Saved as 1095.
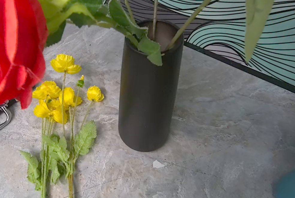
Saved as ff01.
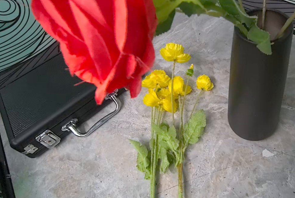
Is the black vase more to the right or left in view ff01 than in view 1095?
right

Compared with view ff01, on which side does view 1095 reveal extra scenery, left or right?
right

